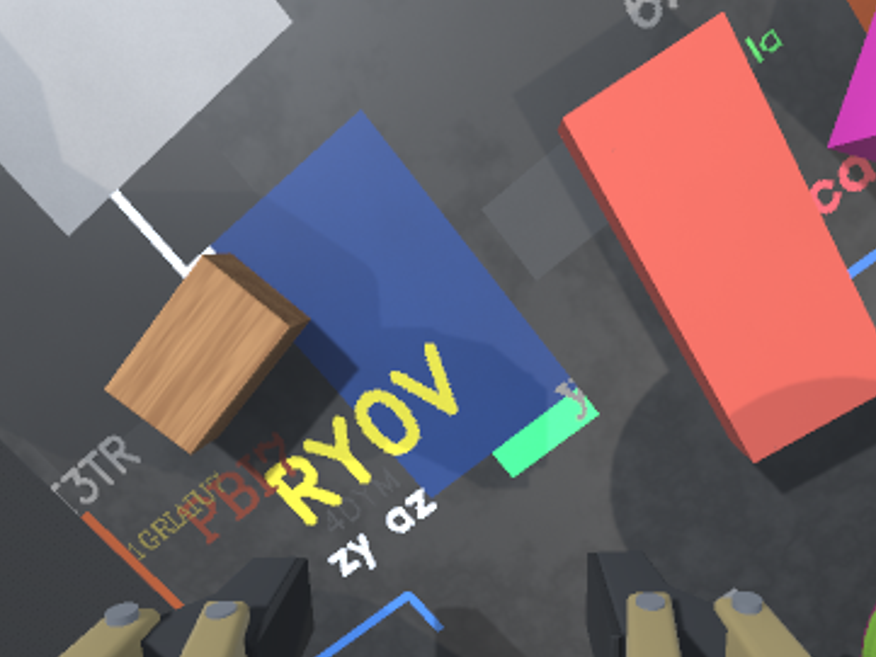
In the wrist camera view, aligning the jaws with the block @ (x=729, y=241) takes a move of 0.05 m to the right and 0.06 m up.
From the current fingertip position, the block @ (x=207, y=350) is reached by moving 0.05 m to the left, 0.04 m up and 0.03 m forward.
